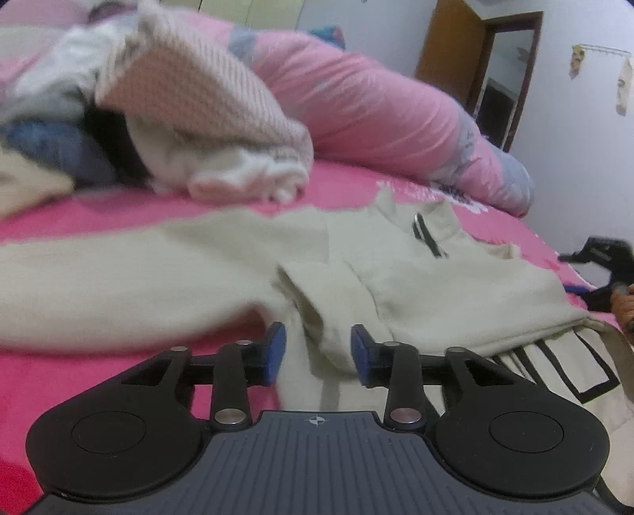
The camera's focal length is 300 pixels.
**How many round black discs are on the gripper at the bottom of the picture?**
There are two round black discs, one on each side.

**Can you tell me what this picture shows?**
A black gripper is in front of a cream sweater spread out on a bright pink bed cover, with a heap of clothes and a rolled pink quilt behind it and another black gripper at the right edge.

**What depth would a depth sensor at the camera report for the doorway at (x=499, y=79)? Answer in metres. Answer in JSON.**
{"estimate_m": 2.017}

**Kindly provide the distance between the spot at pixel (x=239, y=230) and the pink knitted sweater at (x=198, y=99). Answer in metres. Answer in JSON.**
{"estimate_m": 0.193}

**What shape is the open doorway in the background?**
It is a tall rectangle that looks tilted in the picture.

